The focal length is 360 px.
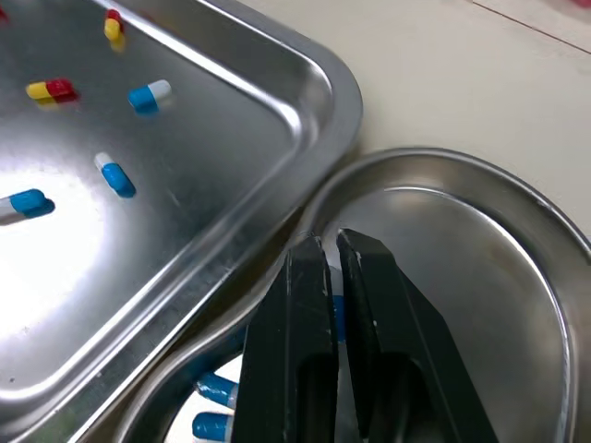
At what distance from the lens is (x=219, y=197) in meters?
0.153

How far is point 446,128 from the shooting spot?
0.174 meters

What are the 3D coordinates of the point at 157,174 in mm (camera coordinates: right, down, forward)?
(-62, -21, 159)

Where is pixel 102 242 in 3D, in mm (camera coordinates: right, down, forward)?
(-78, 8, 143)

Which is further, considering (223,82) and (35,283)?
(223,82)

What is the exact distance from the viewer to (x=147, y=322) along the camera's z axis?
10.8 cm

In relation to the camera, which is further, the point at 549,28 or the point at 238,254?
the point at 549,28

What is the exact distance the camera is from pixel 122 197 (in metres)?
0.153

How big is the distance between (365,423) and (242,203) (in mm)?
99

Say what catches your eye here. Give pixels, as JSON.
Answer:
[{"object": "blue-white capsule", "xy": [338, 309]}]

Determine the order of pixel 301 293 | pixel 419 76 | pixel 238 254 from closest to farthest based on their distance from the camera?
pixel 301 293, pixel 238 254, pixel 419 76

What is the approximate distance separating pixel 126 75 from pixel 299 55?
0.312 ft

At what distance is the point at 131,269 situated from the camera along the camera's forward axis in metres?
0.137

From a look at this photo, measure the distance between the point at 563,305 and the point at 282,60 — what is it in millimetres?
152

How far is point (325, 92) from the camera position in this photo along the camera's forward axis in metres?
0.157

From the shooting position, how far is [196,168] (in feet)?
0.527

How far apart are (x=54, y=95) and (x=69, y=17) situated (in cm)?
6.9

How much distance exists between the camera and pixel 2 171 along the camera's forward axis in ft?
0.518
